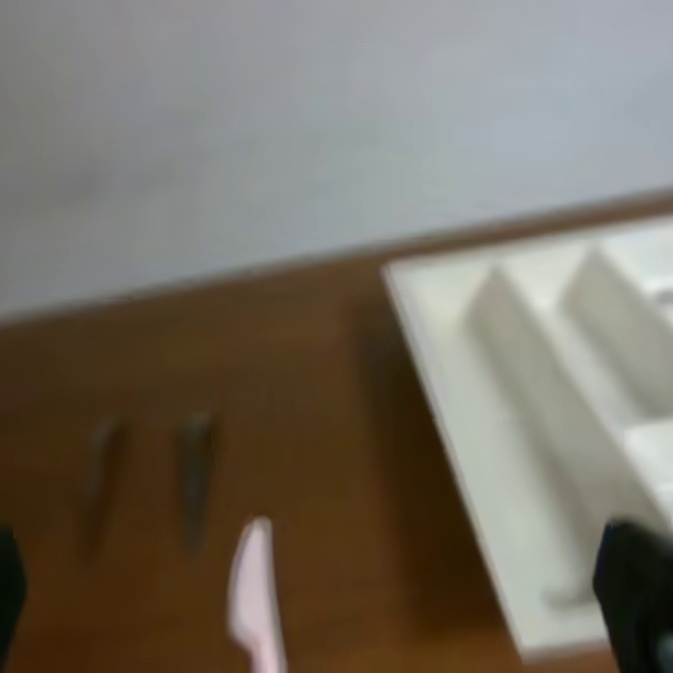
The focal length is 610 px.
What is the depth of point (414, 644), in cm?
31.5
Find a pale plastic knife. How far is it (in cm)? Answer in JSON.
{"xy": [257, 632], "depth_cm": 32.9}
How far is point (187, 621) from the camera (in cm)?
34.3
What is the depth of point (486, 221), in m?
0.654
